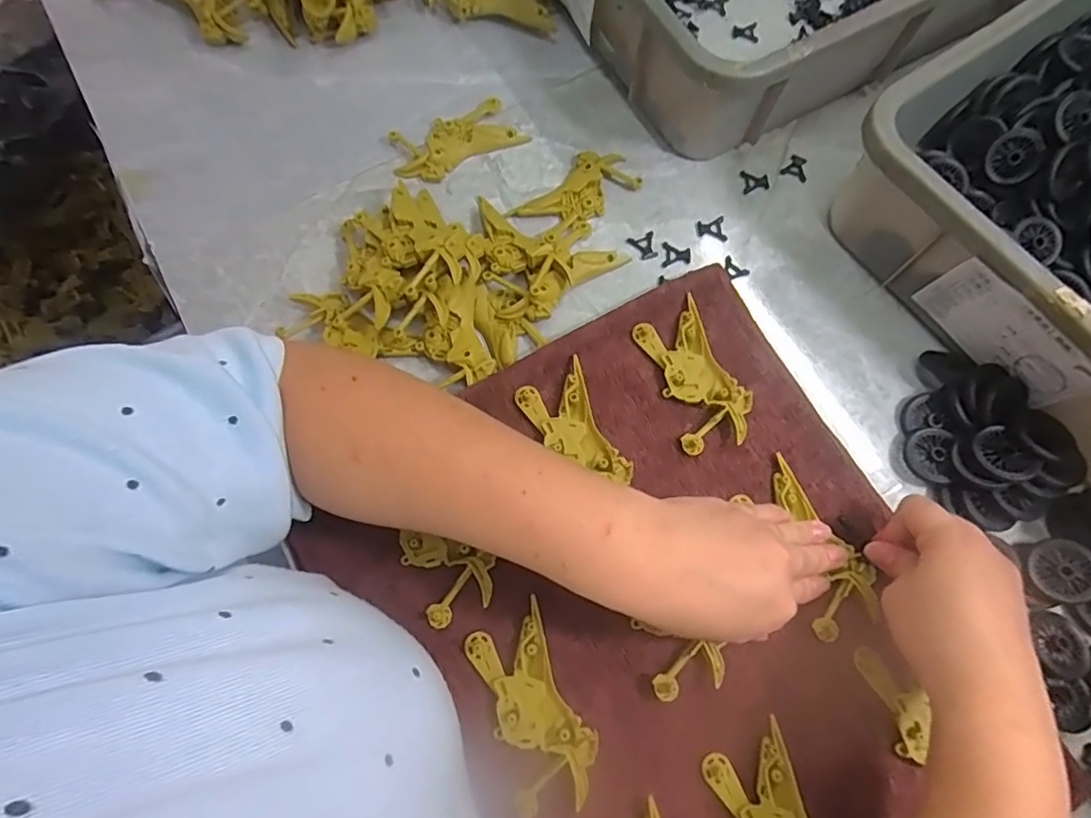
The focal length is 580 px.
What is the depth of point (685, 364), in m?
0.385
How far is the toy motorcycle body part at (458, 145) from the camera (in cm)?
45.5
